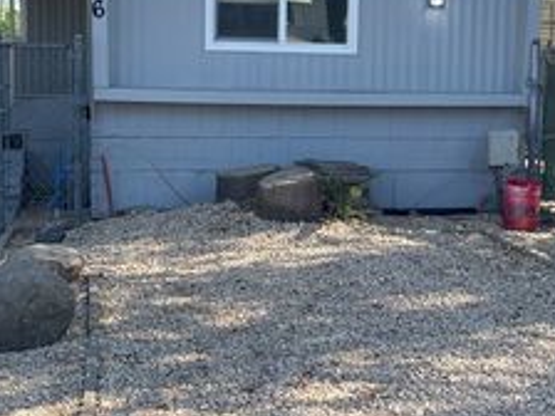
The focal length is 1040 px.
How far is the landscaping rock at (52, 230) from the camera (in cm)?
904.7
